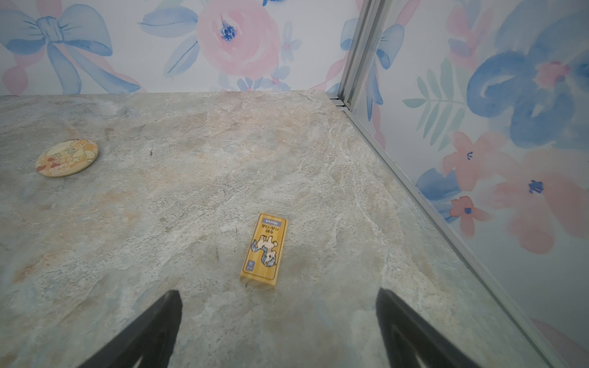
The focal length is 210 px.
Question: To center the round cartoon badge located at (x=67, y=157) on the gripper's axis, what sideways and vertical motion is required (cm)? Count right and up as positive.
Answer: -23.9, 0.7

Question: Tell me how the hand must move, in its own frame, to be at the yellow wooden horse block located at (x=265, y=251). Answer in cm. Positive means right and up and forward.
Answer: -1.0, -4.1, 7.3

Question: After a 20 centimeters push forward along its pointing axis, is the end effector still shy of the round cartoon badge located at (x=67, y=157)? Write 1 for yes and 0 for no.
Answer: 0

